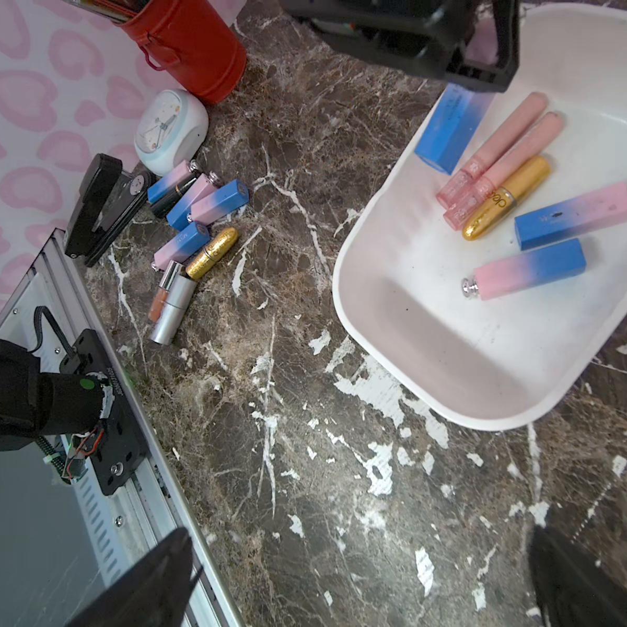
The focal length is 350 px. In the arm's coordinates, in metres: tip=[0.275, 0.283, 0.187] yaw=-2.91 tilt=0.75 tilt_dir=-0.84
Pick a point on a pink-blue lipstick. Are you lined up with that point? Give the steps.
Pink-blue lipstick: pixel (448, 127)
Spot straight below the gripper: (462, 430)
Error right in the picture ≈ 0.011 m, after correcting for the viewing angle (in raw pixels, the point is left of the landing spot)
Error up in the picture ≈ 0.174 m
Picture right, in the arm's axes = (cos(yaw), sin(yaw)) = (cos(-2.91), sin(-2.91)) = (-0.973, -0.230)
Picture up, in the arm's axes = (-sin(yaw), cos(yaw)) = (0.230, -0.973)
Move = error right × picture right + error up × picture up = 0.011 × (-0.973, -0.230) + 0.174 × (0.230, -0.973) = (0.029, -0.172) m
Goal = tip + move = (0.275, 0.283) + (0.029, -0.172) = (0.304, 0.111) m
Distance to move = √(0.029² + (-0.172)²) = 0.174 m
Lined up (within 0.02 m)? 0.174 ≥ 0.02, so no
